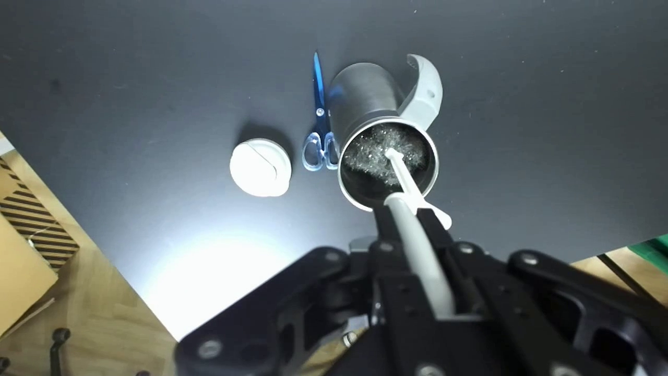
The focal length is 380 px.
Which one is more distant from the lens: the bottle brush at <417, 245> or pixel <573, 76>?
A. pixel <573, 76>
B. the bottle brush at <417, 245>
A

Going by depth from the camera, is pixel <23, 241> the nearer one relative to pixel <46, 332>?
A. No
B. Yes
B

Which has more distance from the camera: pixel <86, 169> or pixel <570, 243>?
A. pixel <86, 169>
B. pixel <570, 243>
B

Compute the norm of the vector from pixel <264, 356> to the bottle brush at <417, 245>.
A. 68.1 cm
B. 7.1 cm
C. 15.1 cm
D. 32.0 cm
B

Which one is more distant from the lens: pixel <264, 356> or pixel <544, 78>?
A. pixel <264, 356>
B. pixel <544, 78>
B

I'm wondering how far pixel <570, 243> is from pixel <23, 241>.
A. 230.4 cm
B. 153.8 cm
B

